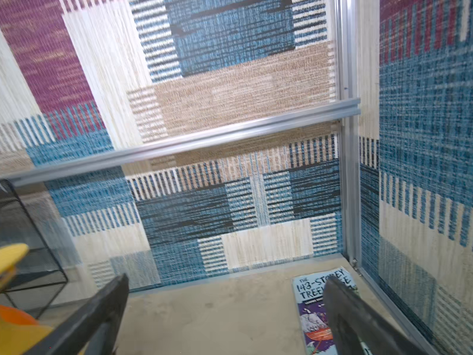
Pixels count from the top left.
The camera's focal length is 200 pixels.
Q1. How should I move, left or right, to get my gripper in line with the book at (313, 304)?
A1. right

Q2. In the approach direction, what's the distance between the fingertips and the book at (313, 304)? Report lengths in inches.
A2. ~7.7 inches

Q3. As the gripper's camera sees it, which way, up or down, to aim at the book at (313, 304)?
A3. down

